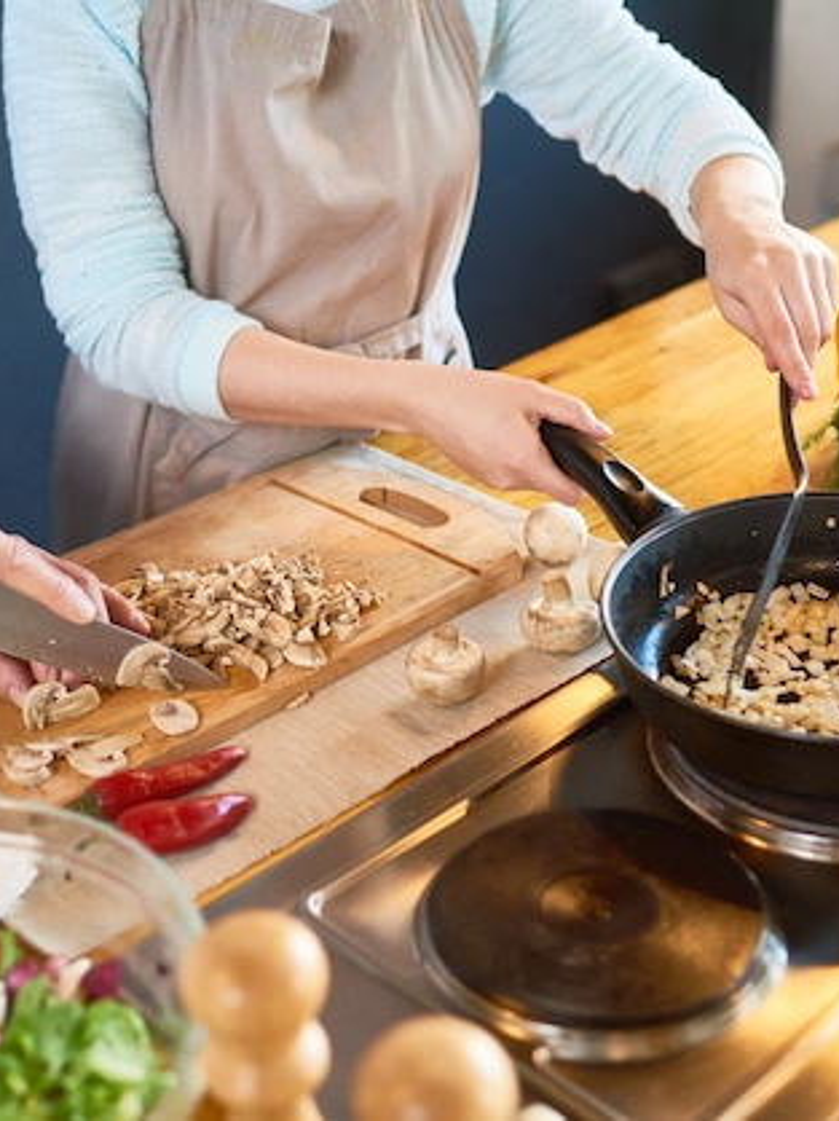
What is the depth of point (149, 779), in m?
1.038
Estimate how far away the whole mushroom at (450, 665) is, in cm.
111.2
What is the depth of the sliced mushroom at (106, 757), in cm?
107.5
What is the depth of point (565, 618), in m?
1.165
